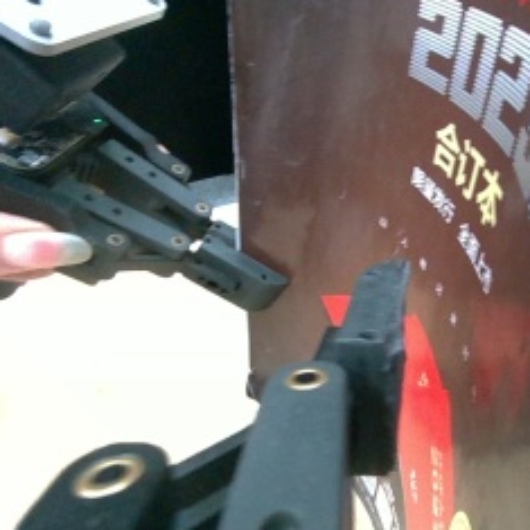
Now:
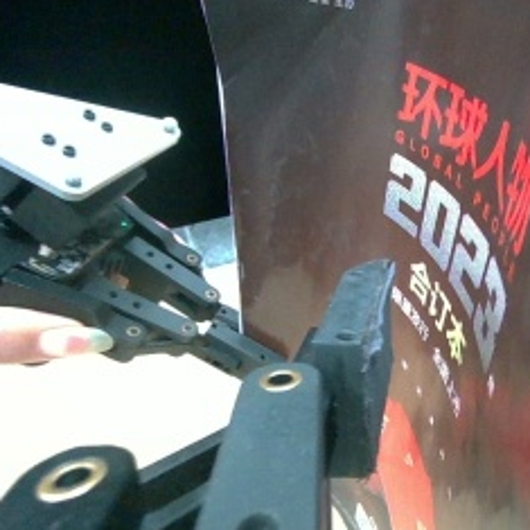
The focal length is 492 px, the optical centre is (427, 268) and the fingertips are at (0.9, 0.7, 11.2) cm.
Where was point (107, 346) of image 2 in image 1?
[83, 256]
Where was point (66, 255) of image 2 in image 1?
[29, 147]
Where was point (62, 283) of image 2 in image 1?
[26, 177]
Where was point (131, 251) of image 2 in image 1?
[107, 154]
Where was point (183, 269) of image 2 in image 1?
[169, 179]
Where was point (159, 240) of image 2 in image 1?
[138, 144]
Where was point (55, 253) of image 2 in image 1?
[15, 141]
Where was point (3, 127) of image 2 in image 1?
out of view
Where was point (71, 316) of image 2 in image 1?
[38, 219]
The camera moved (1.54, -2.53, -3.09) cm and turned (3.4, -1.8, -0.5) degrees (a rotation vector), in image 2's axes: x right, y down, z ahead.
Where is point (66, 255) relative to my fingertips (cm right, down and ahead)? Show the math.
In image 1: (29, 147)
Lens distortion: small
Corrected for the turn = (29, 147) rotated by (-3.4, 1.8, 0.5) degrees = (60, 177)
Shift in y = 177 − 255 = -78 px
Pixels from centre = 177 − 268 = -91 px
Depth = (focal length × move down − pixels from centre × move ahead) ÷ shift = (492 × (-2.53) − (-91) × (-3.09)) ÷ (-78) = (-1244.76 − 281.19) ÷ (-78) = -1525.95 ÷ (-78) = 19.6 cm
Right of the camera ≈ -14.6 cm
Down from the camera ≈ -0.5 cm
From the fingertips = (right, down, depth) − fingertips = (-14.6, -0.5, 19.6) − (0.9, 0.7, 11.2) = (-15.5, -1.2, 8.4) cm
Is that point where the fingertips would close? no
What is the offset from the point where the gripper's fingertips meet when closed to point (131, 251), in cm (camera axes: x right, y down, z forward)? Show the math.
In image 1: (107, 154)
Lens distortion: small
Corrected for the turn = (107, 154) rotated by (-3.4, 1.8, 0.5) degrees = (133, 184)
Shift in y = 184 − 251 = -67 px
Pixels from centre = 184 − 268 = -84 px
Depth = (focal length × move down − pixels from centre × move ahead) ÷ shift = (492 × (-2.53) − (-84) × (-3.09)) ÷ (-67) = (-1244.76 − 259.56) ÷ (-67) = -1504.32 ÷ (-67) = 22.5 cm
Right of the camera = (x − centre x) × depth ÷ focal length = (131 − 427) × 22.5 ÷ 492 = -13.5 cm
Down from the camera = (y − centre y) × depth ÷ focal length = (251 − 268) × 22.5 ÷ 492 = -0.8 cm
From the fingertips = (right, down, depth) − fingertips = (-13.5, -0.8, 22.5) − (0.9, 0.7, 11.2) = (-14.4, -1.5, 11.3) cm
Is that point where the fingertips would close? no
